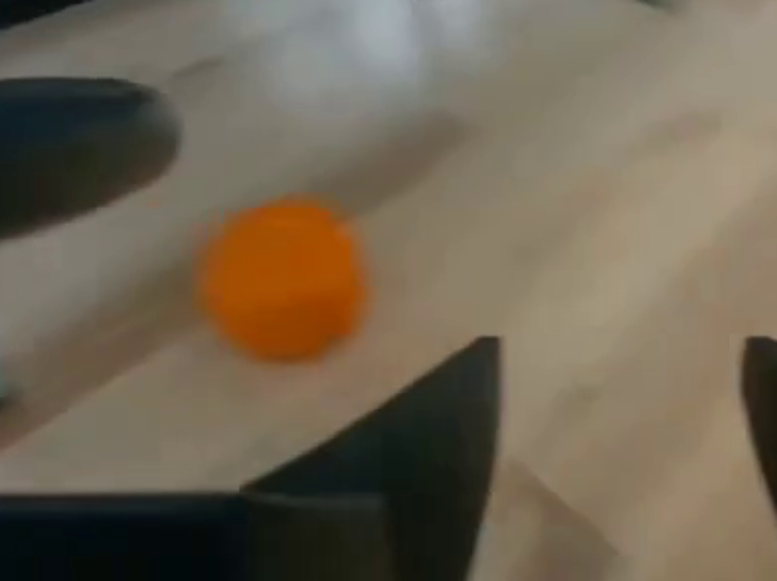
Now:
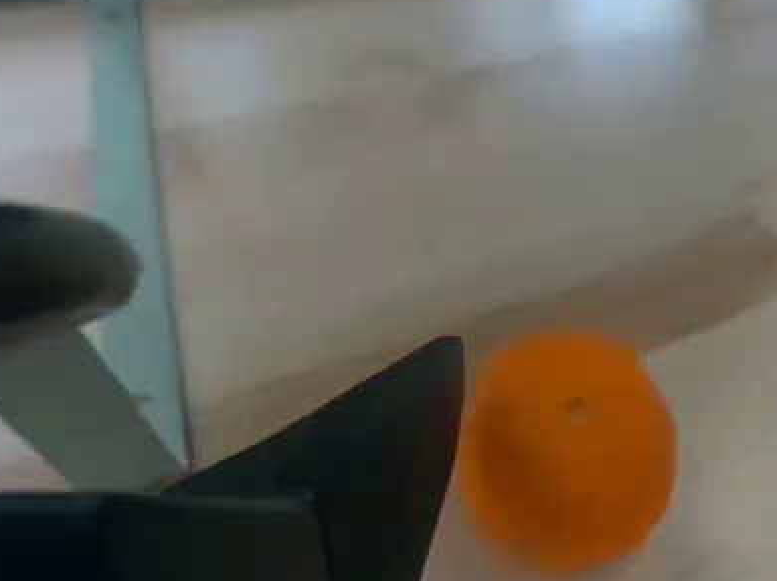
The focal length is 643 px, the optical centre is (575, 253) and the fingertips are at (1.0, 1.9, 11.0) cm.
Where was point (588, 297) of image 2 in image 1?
[303, 200]
